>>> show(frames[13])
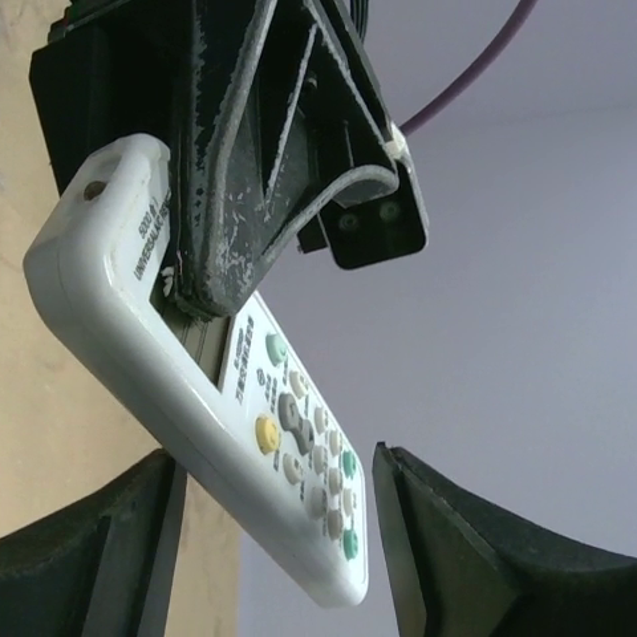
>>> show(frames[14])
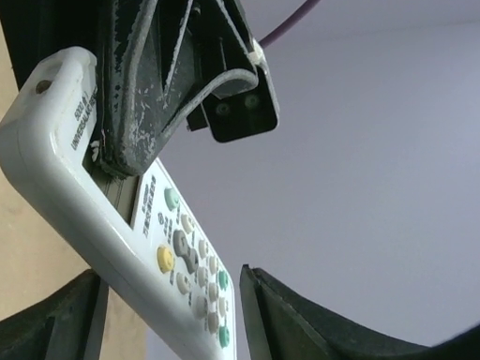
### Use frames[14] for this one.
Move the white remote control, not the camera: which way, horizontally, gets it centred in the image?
right

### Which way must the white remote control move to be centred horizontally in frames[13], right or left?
right

